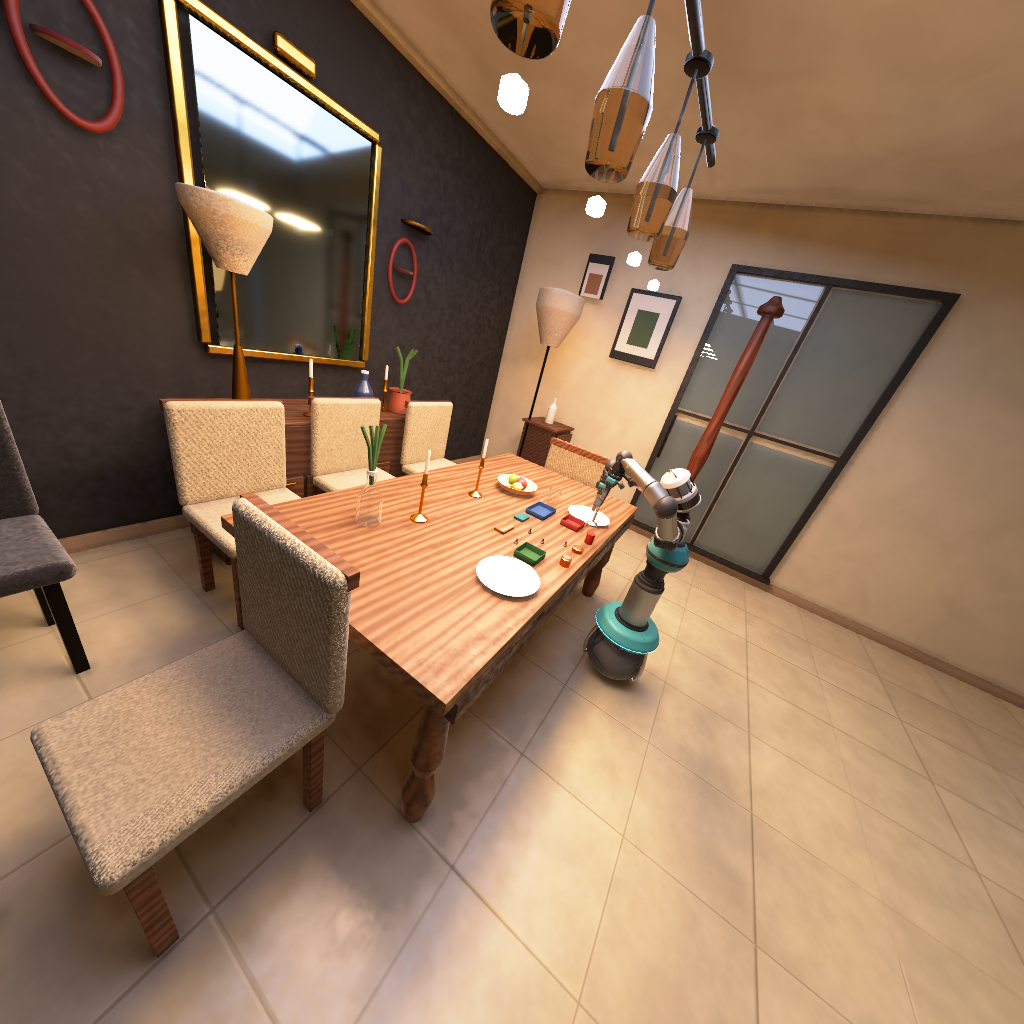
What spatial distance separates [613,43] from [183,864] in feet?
12.82

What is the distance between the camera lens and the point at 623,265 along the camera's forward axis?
358.9 centimetres

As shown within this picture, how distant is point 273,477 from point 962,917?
3.73 metres

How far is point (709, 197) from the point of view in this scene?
3097 millimetres

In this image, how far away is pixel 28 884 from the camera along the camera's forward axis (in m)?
0.97

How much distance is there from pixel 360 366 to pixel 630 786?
3.25 metres

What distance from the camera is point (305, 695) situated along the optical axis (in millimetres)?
1084

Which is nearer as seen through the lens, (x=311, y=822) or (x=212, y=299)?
(x=311, y=822)

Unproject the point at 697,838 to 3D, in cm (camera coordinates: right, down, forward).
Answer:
(76.3, 134.3, 147.5)

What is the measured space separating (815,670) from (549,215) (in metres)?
4.87

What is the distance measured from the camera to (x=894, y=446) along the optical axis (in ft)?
9.56

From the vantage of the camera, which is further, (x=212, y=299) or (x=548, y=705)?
(x=212, y=299)

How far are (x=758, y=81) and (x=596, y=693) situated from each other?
11.017 feet

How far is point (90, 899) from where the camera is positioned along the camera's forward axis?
0.98m

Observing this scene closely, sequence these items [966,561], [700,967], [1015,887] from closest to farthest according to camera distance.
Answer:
[700,967], [1015,887], [966,561]

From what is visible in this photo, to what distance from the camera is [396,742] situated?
152.0cm

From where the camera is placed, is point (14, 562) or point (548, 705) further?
point (548, 705)

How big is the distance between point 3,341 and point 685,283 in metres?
4.46

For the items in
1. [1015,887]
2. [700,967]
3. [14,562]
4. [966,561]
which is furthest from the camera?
[966,561]

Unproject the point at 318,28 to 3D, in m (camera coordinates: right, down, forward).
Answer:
(-1.046, -2.615, 1.940)

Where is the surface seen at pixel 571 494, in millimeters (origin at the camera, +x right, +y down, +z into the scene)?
(409, -120, 2467)

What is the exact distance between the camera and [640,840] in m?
1.42

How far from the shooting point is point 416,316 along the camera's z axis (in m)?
3.23
